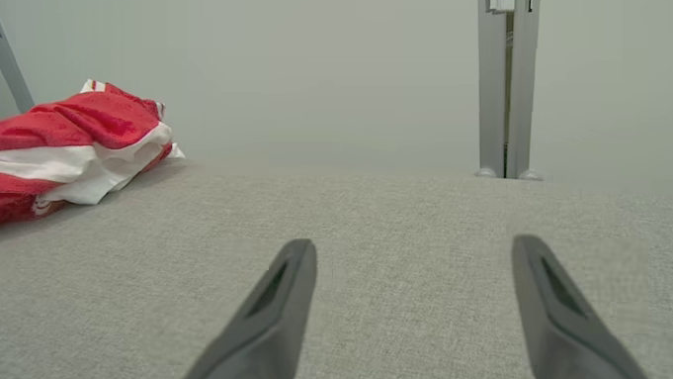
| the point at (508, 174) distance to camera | 733 mm |
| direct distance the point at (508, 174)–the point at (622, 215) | 398 mm |
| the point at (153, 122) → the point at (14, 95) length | 780 mm |
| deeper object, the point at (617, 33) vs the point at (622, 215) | the point at (617, 33) |
